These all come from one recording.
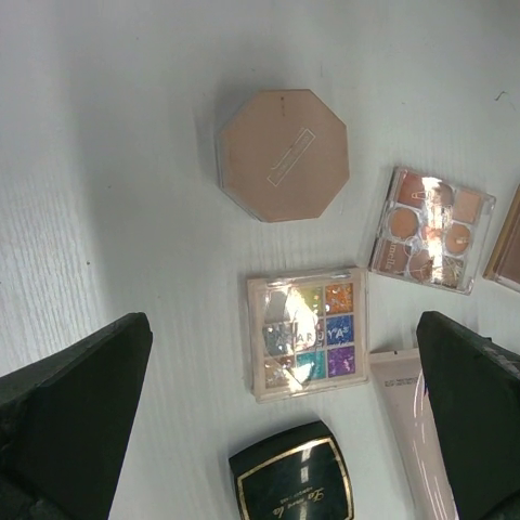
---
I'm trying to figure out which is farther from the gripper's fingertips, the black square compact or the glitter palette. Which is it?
the black square compact
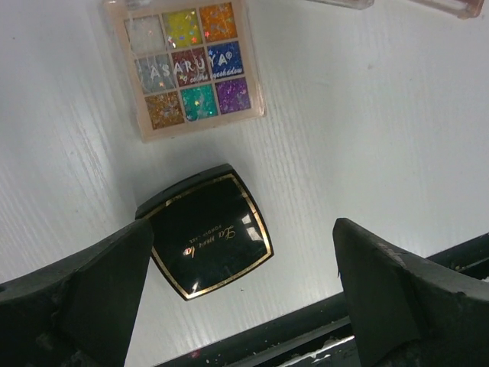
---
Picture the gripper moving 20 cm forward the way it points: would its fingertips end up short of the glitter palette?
no
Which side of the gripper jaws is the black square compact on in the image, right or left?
left
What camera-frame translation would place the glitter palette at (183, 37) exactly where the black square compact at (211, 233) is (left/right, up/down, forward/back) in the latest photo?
right: 1.3 cm / down: 10.5 cm / forward: 1.6 cm
